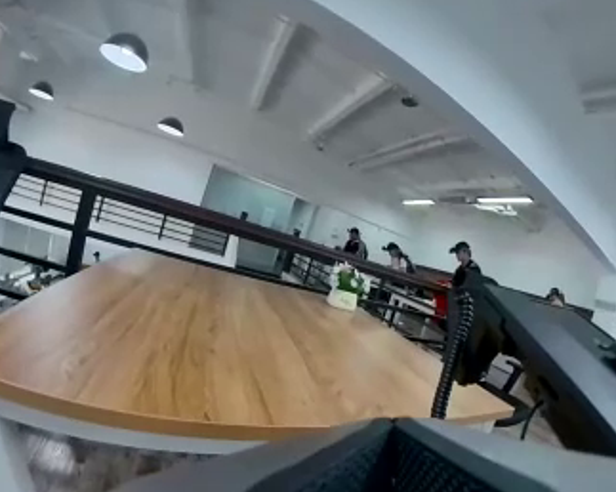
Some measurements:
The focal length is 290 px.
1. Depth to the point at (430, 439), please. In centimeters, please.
The point at (430, 439) sits about 7.4 centimeters away.
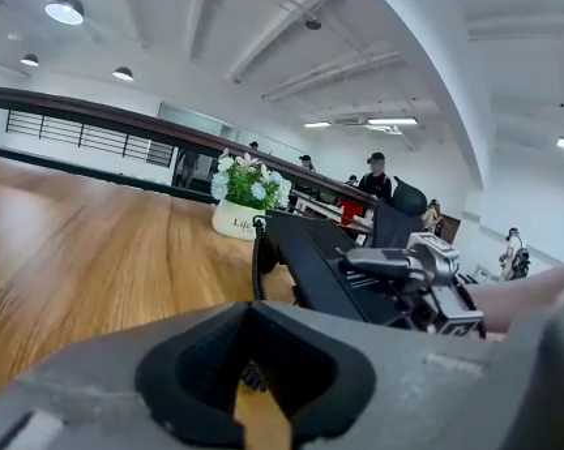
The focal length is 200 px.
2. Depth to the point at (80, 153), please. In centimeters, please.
The point at (80, 153) sits about 320.0 centimeters away.
